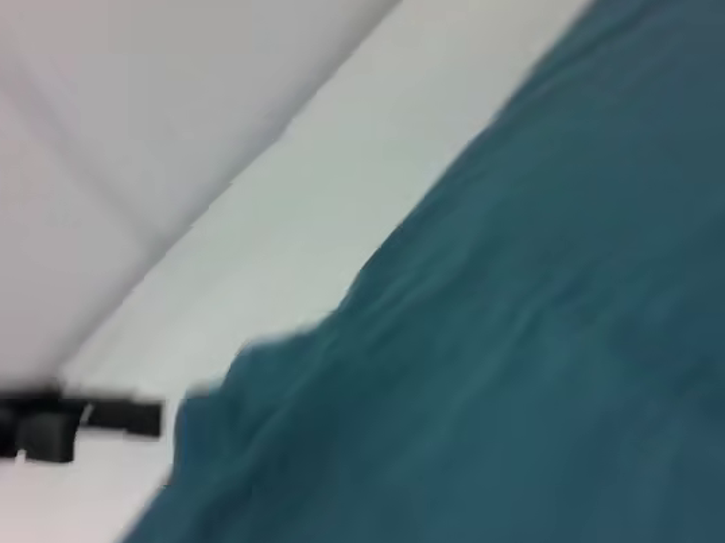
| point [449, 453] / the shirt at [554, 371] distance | 6.6 centimeters |
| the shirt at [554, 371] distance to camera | 40.6 centimeters |
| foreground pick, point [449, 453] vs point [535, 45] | point [449, 453] |
